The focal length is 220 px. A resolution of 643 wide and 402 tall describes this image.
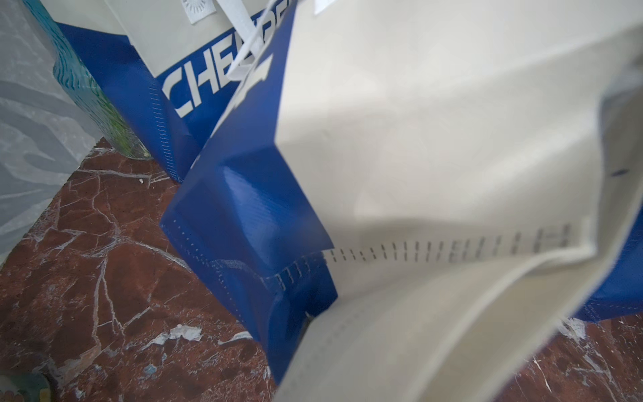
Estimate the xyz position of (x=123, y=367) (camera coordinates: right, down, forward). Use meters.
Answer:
(-0.185, 0.147, 0.211)

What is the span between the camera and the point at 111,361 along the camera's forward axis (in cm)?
21.2

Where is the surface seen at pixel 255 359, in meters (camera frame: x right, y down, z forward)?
(-0.064, 0.146, 0.220)

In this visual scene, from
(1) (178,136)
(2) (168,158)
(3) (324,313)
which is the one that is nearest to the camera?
(3) (324,313)

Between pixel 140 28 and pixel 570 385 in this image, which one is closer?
pixel 140 28

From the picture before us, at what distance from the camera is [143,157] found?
33.8 centimetres

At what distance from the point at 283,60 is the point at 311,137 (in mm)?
26

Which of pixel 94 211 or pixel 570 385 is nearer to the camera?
pixel 570 385

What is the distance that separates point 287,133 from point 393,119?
0.084 ft

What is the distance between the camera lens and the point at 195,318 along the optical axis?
9.27 inches

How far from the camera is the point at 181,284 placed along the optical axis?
252mm

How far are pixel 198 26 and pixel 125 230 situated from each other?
24.9 centimetres

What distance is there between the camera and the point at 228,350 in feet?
0.730

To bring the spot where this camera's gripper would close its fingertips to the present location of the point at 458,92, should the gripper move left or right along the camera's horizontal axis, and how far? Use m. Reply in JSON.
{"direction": "right", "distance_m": 0.027}

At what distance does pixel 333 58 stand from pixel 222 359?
0.259 metres

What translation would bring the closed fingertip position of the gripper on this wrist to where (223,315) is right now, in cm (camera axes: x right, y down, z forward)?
(-10.3, 6.4, 14.3)

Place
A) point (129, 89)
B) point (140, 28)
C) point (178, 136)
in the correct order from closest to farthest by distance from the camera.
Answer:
point (140, 28), point (129, 89), point (178, 136)

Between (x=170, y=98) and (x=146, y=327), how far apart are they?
0.211 metres

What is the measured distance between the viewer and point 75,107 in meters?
0.363

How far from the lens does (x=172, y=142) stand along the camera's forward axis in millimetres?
208

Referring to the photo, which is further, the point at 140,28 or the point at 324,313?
the point at 140,28

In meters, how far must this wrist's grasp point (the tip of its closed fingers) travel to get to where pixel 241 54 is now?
0.188

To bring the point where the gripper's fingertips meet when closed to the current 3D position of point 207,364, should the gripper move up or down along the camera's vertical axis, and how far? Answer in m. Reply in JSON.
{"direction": "down", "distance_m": 0.097}

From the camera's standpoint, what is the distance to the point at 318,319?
0.258 ft

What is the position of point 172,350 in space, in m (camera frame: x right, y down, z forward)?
(-0.144, 0.138, 0.219)

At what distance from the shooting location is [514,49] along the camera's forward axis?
41 mm
